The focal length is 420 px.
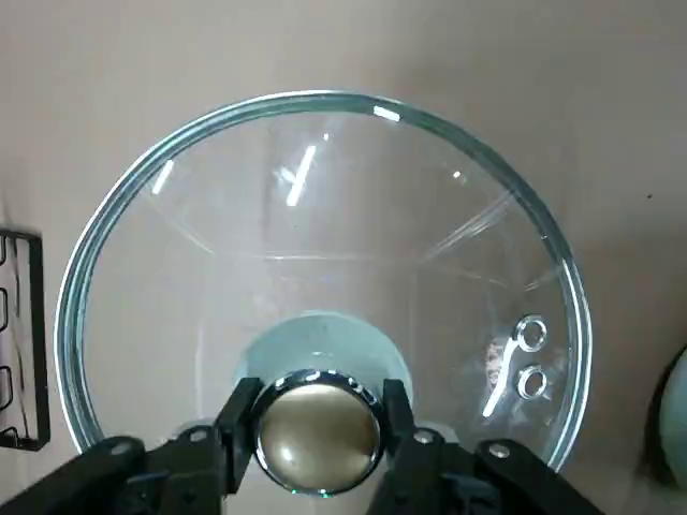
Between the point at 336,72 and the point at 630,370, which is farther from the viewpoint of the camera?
the point at 630,370

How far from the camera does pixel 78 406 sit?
195 mm

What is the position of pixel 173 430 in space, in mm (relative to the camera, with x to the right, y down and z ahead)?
(-151, 148, 364)

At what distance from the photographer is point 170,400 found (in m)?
0.374

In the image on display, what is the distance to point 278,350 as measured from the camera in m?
0.152

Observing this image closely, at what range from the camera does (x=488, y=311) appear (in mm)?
363

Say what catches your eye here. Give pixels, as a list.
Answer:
- round glass lid [323,215]

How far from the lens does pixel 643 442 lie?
400 millimetres

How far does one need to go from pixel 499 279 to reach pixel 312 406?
269 millimetres

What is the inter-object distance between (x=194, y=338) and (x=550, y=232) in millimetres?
306

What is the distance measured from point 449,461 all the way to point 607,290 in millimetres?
339

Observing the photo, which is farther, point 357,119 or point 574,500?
point 357,119

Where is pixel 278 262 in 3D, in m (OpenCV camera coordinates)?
(-0.061, -0.001, 0.381)

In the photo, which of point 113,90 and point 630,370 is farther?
point 630,370

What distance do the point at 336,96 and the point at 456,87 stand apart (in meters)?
0.175

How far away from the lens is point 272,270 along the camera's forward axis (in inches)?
15.02

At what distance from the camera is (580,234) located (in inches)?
14.10

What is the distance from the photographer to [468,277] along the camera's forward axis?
1.216ft
